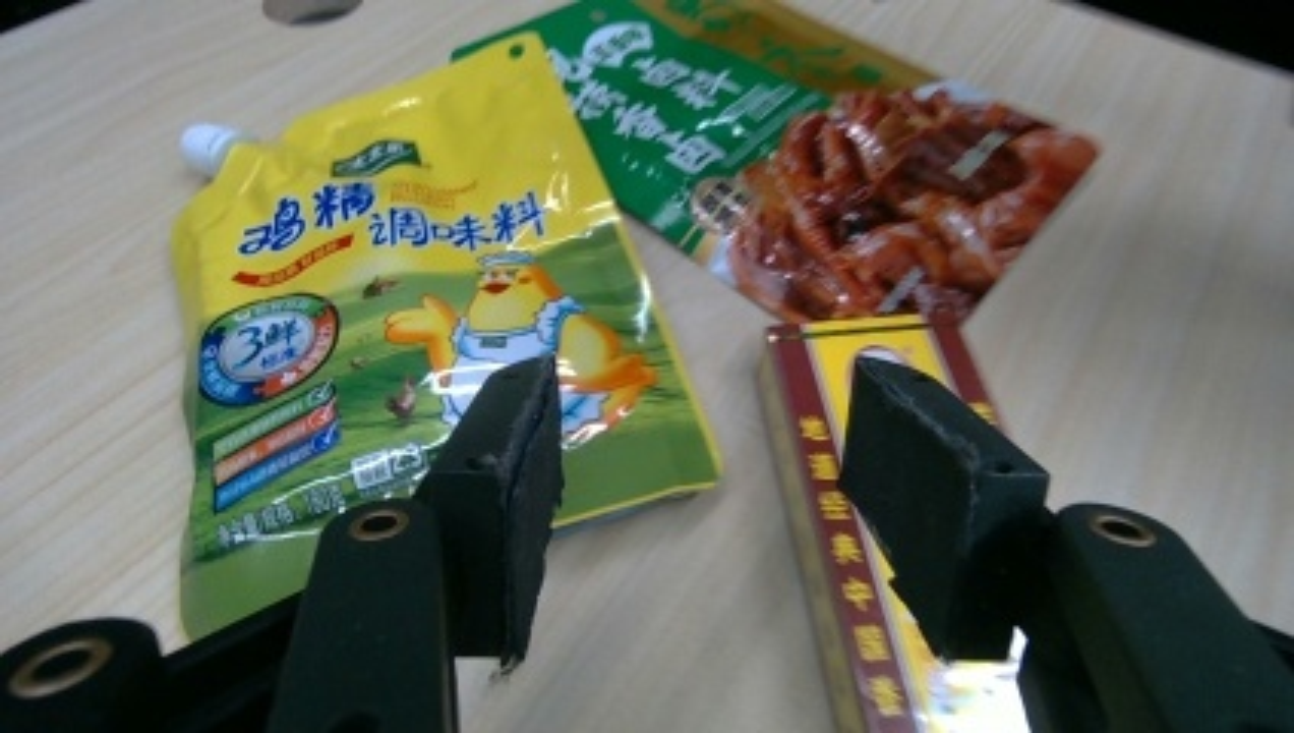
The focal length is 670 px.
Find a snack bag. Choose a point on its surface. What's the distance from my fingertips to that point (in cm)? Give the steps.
Where the fingertips would meet: at (703, 411), depth ~ 11.4 cm
Snack bag: at (401, 251), depth ~ 20.9 cm
Ahead = object depth - fingertip depth = 20.9 - 11.4 = 9.5 cm
Right of the fingertips ~ -8.7 cm
Down from the fingertips ~ -4.4 cm
Straight-line distance = sqrt(ahead**2 + right**2 + down**2) = sqrt(9.5**2 + (-8.7)**2 + (-4.4)**2) = 13.6 cm
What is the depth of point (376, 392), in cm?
17.8
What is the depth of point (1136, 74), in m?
0.31
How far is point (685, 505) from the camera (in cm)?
19.0
